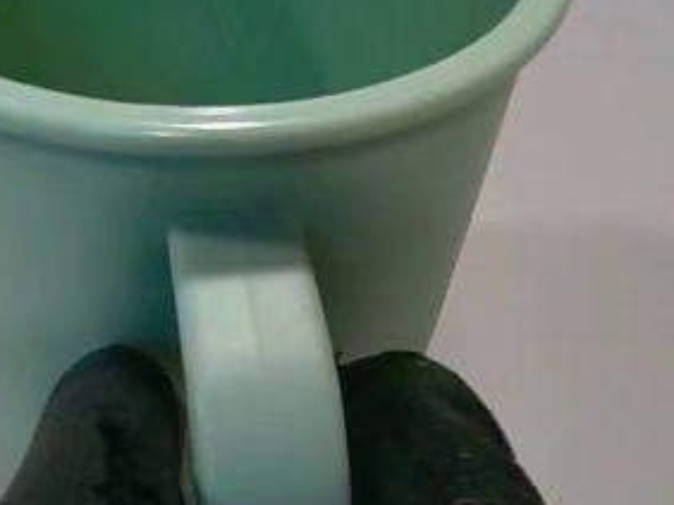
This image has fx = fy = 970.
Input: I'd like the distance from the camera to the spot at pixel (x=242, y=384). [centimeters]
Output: 7.3 centimeters
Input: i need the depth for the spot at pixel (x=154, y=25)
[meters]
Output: 0.157 meters
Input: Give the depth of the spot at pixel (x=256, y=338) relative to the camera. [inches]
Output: 3.0 inches
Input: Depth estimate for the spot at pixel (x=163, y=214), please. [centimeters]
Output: 8.3 centimeters
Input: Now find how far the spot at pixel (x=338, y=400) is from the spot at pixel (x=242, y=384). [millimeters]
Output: 7 millimeters
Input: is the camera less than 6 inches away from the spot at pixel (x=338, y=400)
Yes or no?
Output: Yes
